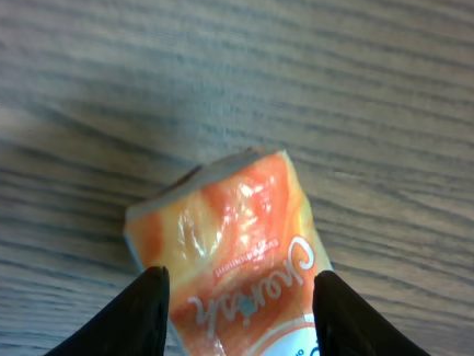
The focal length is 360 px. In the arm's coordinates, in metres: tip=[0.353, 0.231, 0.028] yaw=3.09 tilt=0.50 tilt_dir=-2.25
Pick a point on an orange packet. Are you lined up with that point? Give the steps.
Orange packet: at (251, 291)
Spot straight below the gripper: (231, 273)
Offset right in the picture ≈ 0.005 m
Offset up in the picture ≈ -0.006 m
Picture right, in the arm's axes = (cos(yaw), sin(yaw)) = (cos(3.09), sin(3.09)) = (-0.999, 0.052)
Picture up, in the arm's axes = (-sin(yaw), cos(yaw)) = (-0.052, -0.999)
Move = offset right · picture right + offset up · picture up = 0.005 · (-0.999, 0.052) + (-0.006) · (-0.052, -0.999) = (-0.005, 0.006) m
Target = tip + move = (0.353, 0.231) + (-0.005, 0.006) = (0.348, 0.237) m
Distance to move = √((-0.005)² + 0.006²) = 0.008 m
Lined up (within 0.02 m)? 0.008 < 0.02, so yes
